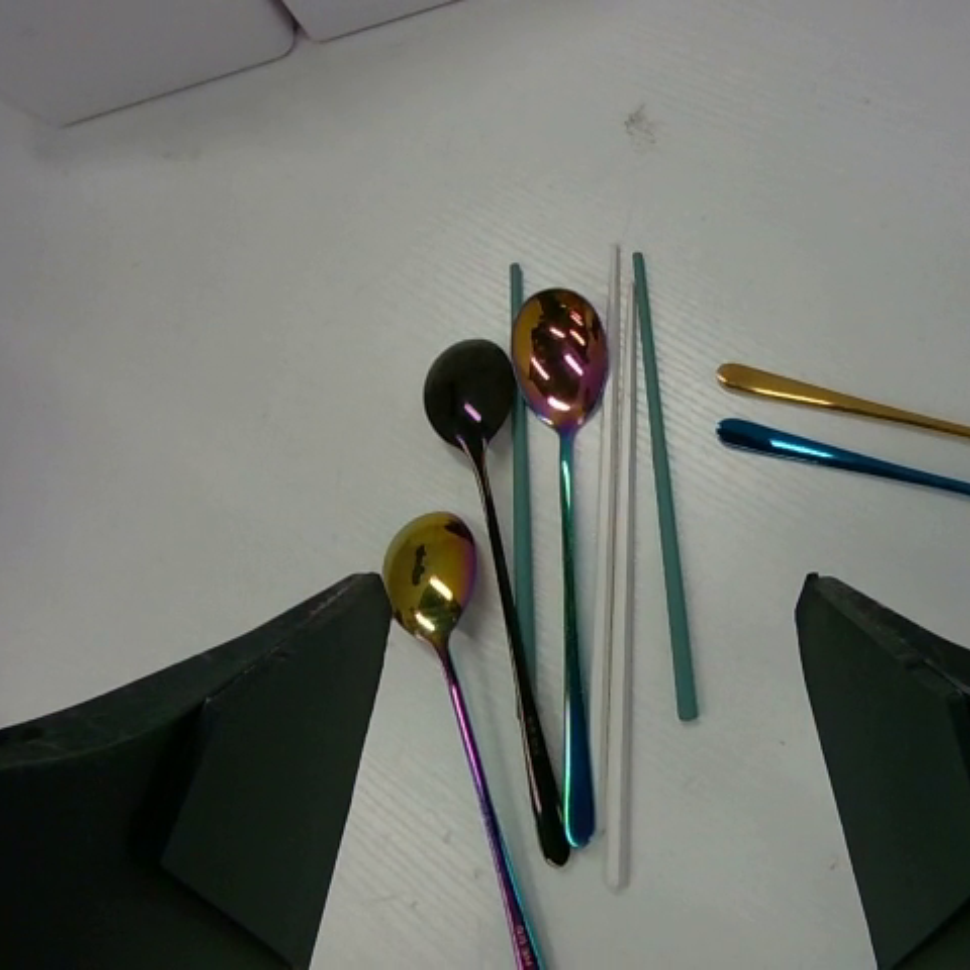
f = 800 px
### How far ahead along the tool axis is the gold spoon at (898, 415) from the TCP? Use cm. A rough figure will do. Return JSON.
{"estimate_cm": 13}

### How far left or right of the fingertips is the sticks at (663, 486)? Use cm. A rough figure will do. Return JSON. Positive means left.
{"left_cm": -3}

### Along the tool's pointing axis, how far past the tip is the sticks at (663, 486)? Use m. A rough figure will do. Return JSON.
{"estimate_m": 0.12}

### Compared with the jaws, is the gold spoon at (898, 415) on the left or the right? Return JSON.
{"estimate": "right"}

